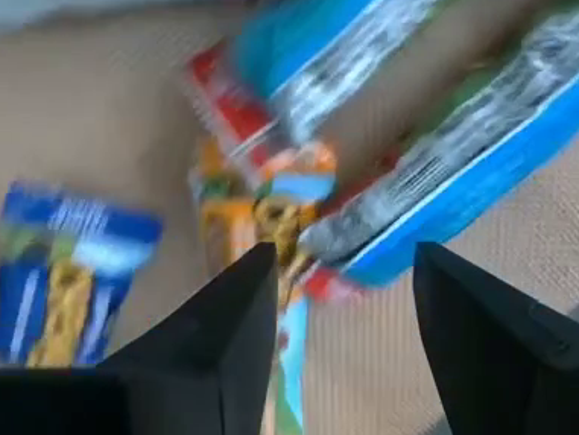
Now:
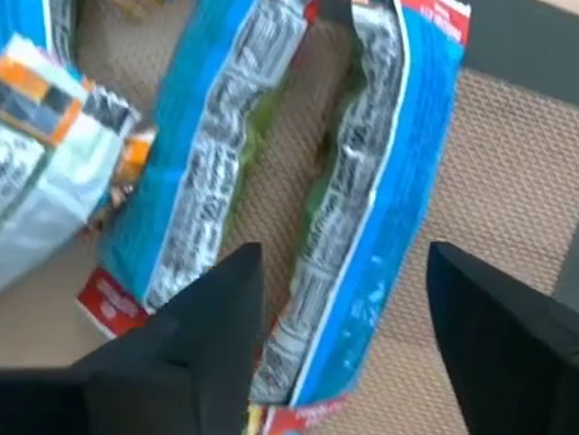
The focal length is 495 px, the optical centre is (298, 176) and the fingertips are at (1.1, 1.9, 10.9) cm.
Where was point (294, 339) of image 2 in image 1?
[384, 207]
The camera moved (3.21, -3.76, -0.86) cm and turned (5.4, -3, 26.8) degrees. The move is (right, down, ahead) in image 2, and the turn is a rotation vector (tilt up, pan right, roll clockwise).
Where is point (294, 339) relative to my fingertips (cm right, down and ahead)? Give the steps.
Match in image 1: (384, 207)
Lens distortion: small
Without the rotation = (384, 207) rotated by (-5.4, 3, -26.8) degrees = (426, 204)
Parallax in y = 204 - 339 = -135 px
Pixels from centre = 204 - 176 = 28 px
Depth = (focal length * move down - pixels from centre * move ahead) / parallax = (495 * (-3.76) - 28 * (-0.86)) / (-135) = (-1861.2 - (-24.08)) / (-135) = -1837.12 / (-135) = 13.6 cm
Right of the camera = (x - centre x) * depth / focal length = (294 - 298) * 13.6 / 495 = -0.1 cm
Down from the camera = (y - centre y) * depth / focal length = (339 - 176) * 13.6 / 495 = 4.5 cm
From the fingertips = (right, down, depth) - fingertips = (-0.1, 4.5, 13.6) - (1.1, 1.9, 10.9) = (-1.2, 2.6, 2.7) cm
Would the fingertips close on that exact spot? no
